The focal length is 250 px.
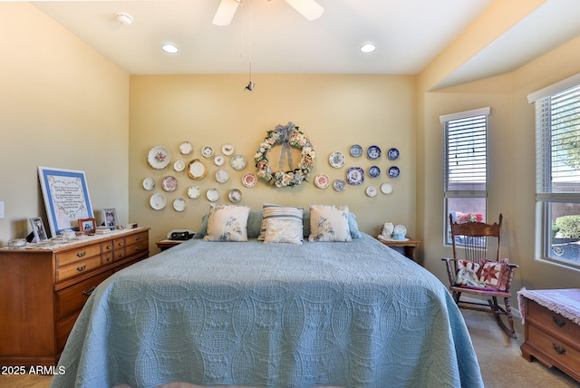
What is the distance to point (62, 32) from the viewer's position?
2.29 metres

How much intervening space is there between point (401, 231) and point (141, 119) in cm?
361

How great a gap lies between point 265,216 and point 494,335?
7.66ft

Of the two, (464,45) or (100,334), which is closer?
(100,334)

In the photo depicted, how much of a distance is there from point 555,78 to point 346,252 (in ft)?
7.92

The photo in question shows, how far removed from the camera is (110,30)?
234cm

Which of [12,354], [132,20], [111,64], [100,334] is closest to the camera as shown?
[100,334]

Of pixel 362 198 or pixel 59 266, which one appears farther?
pixel 362 198

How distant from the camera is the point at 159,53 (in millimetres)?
2713

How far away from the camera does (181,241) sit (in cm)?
294

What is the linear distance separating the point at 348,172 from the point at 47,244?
2956mm

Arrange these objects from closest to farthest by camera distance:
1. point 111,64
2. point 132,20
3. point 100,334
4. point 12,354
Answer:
point 100,334
point 12,354
point 132,20
point 111,64

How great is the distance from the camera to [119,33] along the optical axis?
239cm

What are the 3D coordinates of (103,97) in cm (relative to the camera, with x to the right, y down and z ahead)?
(-211, -109, 282)

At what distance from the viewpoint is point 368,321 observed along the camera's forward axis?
4.38 feet

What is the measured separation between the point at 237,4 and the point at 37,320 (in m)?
2.62

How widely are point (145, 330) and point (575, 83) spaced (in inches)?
140

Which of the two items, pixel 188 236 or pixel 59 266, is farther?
pixel 188 236

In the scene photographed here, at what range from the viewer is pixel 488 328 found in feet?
7.50

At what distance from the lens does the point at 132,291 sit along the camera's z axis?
4.53ft

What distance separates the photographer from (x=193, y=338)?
135 centimetres

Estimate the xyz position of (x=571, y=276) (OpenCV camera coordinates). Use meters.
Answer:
(2.35, 0.69, 2.08)

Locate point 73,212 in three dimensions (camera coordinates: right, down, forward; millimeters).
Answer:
(-2026, 174, 2330)
